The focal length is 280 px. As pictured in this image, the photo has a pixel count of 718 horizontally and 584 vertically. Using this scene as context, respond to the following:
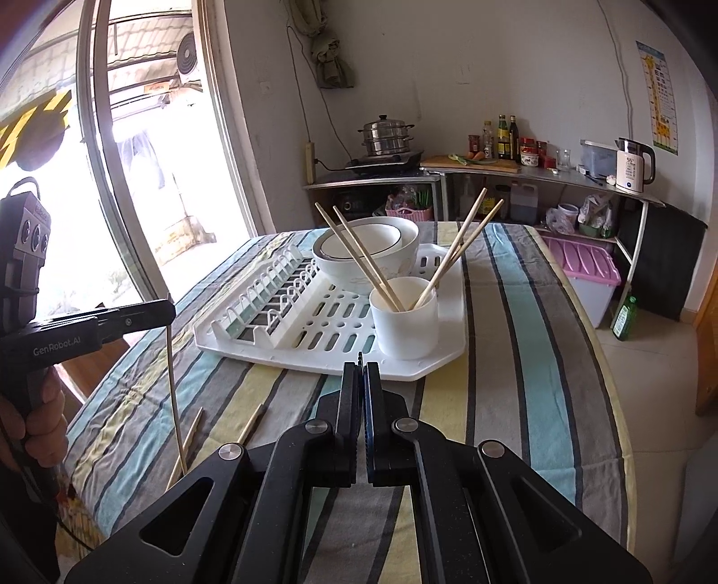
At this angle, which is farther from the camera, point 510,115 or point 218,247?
point 218,247

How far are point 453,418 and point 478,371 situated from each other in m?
0.061

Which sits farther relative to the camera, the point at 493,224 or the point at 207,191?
the point at 207,191

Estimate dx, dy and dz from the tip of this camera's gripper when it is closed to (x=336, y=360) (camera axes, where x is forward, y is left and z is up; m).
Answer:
(0.162, 0.023, -0.027)

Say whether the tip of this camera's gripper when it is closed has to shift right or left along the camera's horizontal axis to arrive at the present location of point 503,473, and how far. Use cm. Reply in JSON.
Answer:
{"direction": "right", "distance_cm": 3.7}

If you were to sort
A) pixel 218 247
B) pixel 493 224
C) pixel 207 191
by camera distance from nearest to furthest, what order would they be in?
1. pixel 493 224
2. pixel 207 191
3. pixel 218 247

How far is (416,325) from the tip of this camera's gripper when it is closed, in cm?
13.3

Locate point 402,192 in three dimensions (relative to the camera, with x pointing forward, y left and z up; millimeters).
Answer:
(1280, -226, 536)

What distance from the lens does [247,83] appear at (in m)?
0.914

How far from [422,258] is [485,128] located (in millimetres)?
1254

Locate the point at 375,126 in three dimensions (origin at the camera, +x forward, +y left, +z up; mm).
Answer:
(1188, -93, 879)

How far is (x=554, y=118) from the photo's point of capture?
92.9cm

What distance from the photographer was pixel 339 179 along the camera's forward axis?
1.337 meters

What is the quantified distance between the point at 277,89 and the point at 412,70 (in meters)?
0.769

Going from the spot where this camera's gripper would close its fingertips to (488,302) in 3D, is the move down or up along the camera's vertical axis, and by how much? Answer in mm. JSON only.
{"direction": "up", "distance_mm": 36}

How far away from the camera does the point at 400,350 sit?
0.268 meters

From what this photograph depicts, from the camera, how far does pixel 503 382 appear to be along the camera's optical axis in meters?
0.239

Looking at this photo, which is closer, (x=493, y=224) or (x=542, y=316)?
(x=542, y=316)

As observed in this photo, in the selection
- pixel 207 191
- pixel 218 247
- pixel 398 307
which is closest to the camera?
pixel 398 307

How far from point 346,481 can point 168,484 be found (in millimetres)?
260

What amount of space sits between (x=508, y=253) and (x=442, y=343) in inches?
10.60

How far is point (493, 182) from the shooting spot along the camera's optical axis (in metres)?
1.253

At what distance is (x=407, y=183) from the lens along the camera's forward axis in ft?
3.764

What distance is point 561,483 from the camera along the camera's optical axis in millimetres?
138

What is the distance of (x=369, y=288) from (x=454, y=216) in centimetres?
116.8

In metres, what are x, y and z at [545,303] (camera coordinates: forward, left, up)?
(0.312, -0.256, -0.003)

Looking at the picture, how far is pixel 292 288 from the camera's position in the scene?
423 millimetres
